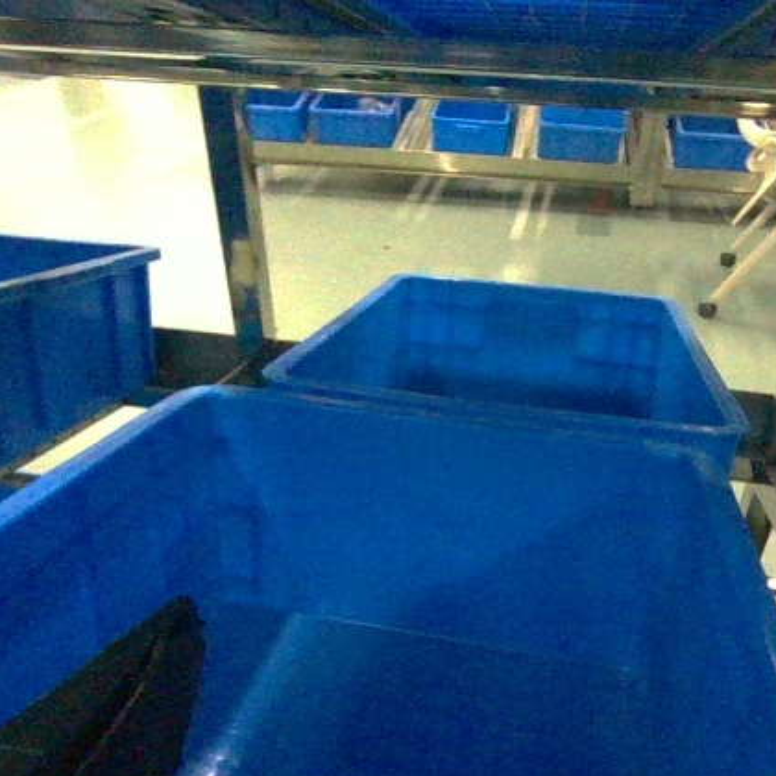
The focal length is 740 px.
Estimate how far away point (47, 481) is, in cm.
34.1
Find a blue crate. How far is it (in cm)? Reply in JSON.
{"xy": [56, 318], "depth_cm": 75.5}
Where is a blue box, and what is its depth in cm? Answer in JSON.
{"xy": [569, 359], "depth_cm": 87.0}
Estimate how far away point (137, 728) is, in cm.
8.2
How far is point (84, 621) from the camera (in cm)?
36.4
